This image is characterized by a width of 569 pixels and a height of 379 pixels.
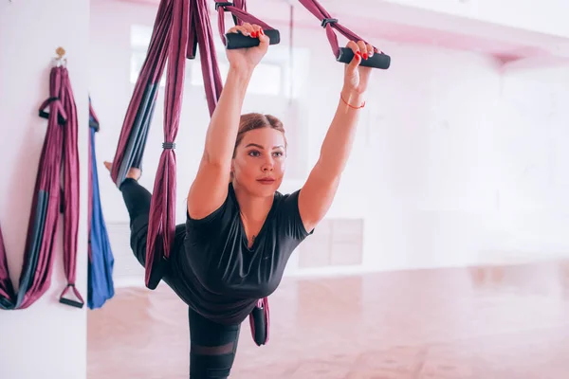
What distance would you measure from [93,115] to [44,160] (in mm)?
747

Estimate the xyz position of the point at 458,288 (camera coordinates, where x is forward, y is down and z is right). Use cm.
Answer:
(471, 100, 175)

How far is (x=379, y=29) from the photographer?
14.8 ft

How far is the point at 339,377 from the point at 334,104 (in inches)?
115

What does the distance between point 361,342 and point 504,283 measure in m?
2.67

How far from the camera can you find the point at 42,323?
5.84 ft

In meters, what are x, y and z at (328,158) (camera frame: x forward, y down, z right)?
(0.97, -0.06, 0.09)

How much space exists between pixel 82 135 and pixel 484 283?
14.6ft

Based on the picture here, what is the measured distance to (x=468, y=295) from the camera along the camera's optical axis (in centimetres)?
452

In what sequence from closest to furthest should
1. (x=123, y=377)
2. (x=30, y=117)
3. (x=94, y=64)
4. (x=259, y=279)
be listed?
(x=259, y=279) → (x=30, y=117) → (x=123, y=377) → (x=94, y=64)

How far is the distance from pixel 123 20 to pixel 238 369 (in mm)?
2860

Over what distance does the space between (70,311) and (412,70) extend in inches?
171

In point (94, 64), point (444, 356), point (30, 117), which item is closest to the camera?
point (30, 117)

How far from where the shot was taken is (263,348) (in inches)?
115

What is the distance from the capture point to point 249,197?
3.33 ft

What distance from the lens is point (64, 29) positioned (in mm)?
1732

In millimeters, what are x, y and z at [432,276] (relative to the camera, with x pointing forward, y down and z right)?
(5090, 942, 1611)

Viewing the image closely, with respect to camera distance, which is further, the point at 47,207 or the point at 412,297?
the point at 412,297

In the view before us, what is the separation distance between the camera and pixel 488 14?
3.28 meters

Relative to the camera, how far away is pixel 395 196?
16.9 ft

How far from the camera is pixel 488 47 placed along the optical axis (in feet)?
17.1

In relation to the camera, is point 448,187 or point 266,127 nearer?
point 266,127

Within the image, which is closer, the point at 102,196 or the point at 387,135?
the point at 102,196
